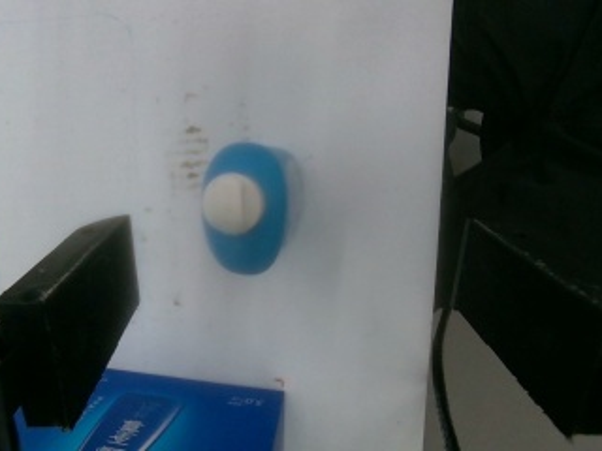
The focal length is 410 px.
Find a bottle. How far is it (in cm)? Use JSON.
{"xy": [256, 207], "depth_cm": 21.6}
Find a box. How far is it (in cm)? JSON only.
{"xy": [164, 414], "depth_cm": 37.8}
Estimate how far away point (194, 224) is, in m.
0.42
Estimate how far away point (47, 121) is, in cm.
43.7
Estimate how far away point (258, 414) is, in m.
0.38
